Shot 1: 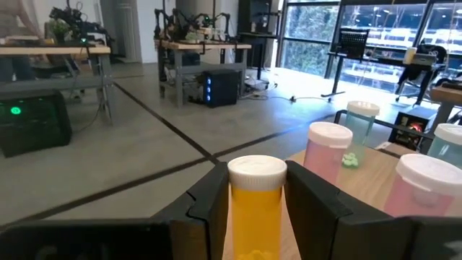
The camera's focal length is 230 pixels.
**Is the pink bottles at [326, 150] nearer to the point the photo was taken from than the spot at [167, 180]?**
Yes

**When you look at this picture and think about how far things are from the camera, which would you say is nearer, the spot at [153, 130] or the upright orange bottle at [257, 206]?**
upright orange bottle at [257, 206]

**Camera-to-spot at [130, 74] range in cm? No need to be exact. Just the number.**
465

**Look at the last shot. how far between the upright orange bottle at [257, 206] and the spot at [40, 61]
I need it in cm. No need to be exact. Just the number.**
298

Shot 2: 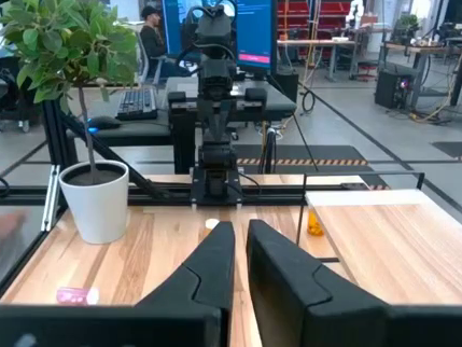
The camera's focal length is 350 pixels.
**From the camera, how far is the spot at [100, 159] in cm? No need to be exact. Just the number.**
73

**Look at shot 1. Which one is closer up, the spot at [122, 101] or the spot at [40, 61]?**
spot at [40, 61]

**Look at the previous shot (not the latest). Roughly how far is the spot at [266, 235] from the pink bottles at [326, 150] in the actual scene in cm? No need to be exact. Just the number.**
7

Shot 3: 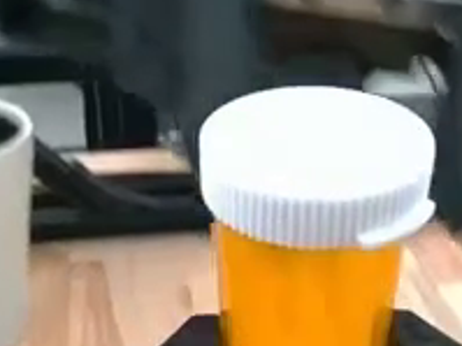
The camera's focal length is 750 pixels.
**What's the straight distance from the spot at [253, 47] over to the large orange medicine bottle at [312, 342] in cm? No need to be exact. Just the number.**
7

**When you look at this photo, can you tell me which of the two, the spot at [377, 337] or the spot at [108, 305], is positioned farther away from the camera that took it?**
spot at [108, 305]

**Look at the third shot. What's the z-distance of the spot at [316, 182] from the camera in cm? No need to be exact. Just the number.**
8

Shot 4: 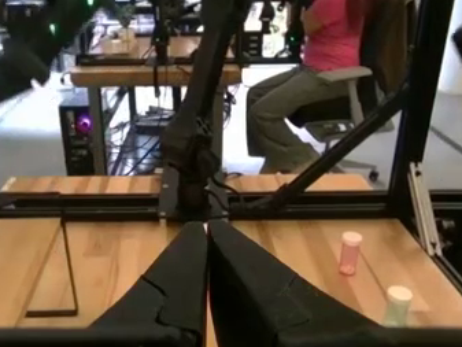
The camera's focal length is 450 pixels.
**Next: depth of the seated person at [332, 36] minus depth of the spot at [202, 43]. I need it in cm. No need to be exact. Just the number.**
153

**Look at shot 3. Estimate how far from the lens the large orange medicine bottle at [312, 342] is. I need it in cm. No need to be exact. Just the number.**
9

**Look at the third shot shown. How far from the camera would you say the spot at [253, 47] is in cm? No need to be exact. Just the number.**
14

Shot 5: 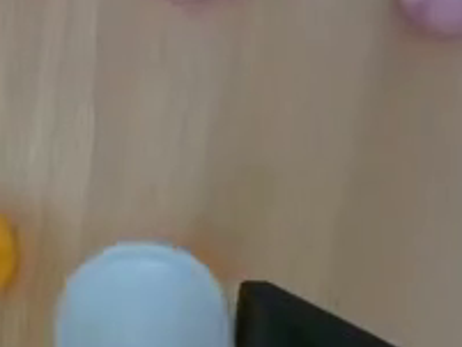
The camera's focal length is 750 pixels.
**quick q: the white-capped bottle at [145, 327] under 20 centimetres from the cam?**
Yes

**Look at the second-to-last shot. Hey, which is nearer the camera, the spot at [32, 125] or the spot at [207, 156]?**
spot at [207, 156]

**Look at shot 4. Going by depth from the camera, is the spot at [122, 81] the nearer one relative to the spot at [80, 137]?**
Yes

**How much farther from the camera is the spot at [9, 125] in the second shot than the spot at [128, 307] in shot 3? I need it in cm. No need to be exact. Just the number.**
336

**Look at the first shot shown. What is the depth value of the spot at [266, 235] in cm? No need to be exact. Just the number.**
10

